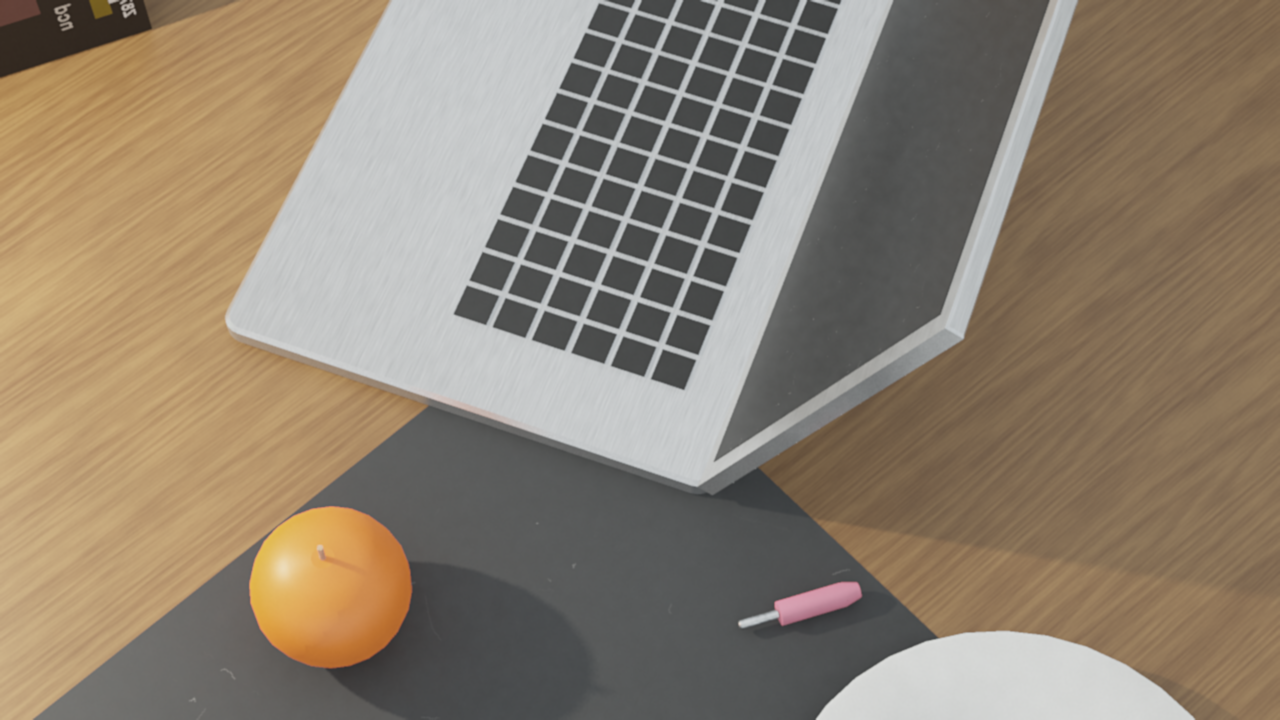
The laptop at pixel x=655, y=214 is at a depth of 103.8 centimeters.
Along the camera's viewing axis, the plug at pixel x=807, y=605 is 94.9 centimeters out.
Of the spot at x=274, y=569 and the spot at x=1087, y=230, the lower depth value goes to the spot at x=274, y=569.
